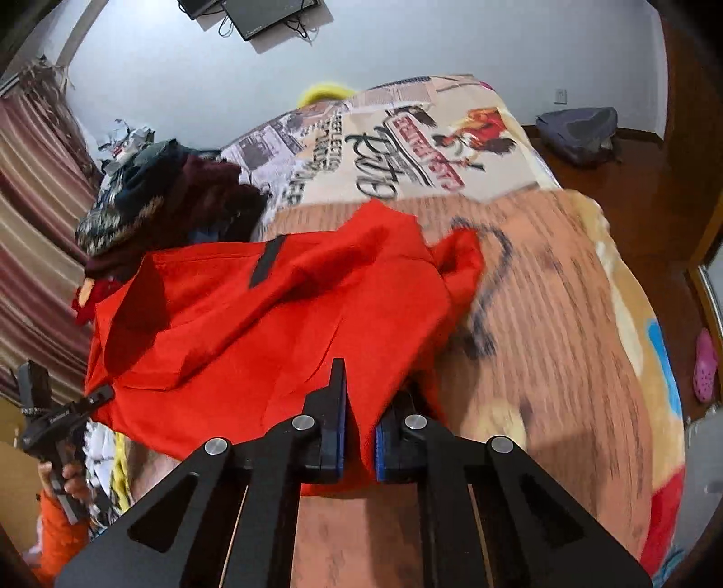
the spot at 387,195-the spot at 141,152 closer to camera - The spot at 387,195
camera-to-bed at 542,317 distance - 16.0 centimetres
shallower of the spot at 188,135 and the spot at 542,395 - The spot at 542,395
